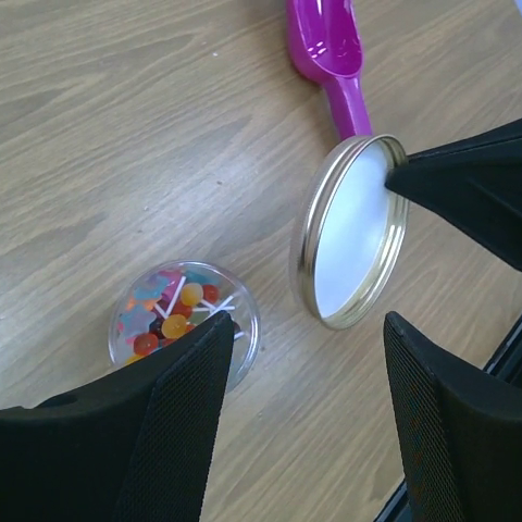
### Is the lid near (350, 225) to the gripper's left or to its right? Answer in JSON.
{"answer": "right"}

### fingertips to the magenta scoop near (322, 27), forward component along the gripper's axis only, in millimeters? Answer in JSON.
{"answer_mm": 298}

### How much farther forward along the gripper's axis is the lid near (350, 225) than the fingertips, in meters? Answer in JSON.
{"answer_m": 0.05}

